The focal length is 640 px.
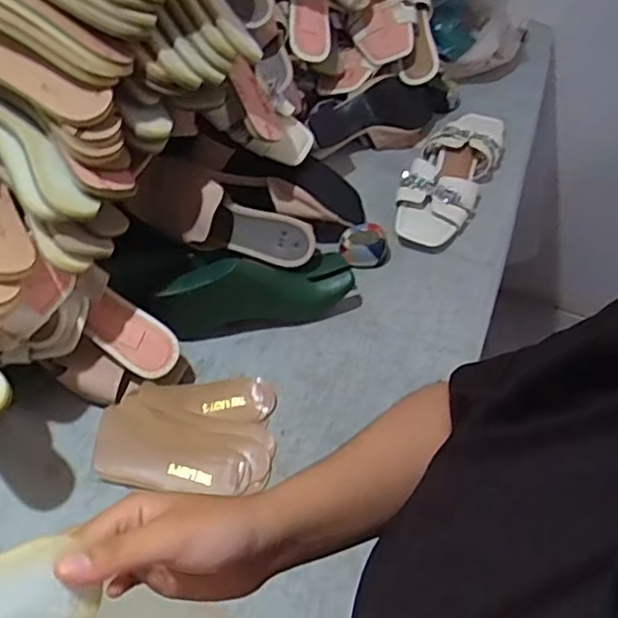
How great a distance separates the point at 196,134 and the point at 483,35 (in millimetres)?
517

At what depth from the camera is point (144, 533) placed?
316 mm

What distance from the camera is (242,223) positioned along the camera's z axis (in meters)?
0.74

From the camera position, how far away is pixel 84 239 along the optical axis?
0.59 meters

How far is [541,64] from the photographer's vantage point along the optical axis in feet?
3.45

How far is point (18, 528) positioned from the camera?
0.62 meters

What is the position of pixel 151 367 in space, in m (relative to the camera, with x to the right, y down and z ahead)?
(-0.167, 0.062, 0.675)

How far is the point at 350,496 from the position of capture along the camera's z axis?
1.284 ft

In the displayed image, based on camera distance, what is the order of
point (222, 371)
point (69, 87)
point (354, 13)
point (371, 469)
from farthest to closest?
point (354, 13) > point (222, 371) > point (69, 87) > point (371, 469)

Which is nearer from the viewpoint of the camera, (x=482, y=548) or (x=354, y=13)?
(x=482, y=548)

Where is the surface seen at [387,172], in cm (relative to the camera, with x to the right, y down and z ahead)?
(11.0, -19.2, 89.5)

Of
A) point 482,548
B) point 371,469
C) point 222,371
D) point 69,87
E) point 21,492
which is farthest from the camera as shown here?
point 222,371

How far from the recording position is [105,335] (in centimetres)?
67.9

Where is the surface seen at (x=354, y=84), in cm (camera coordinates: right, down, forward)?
(6.5, -32.2, 91.4)

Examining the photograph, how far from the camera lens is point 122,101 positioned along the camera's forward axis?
605mm

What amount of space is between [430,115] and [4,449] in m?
0.73

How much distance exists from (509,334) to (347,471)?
1380 millimetres

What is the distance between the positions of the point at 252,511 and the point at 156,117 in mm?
407

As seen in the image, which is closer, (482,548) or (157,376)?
(482,548)

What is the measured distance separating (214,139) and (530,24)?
63.2cm

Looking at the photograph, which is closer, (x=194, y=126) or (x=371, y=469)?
(x=371, y=469)

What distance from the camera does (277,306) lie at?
2.485ft

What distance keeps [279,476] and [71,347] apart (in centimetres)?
25.2
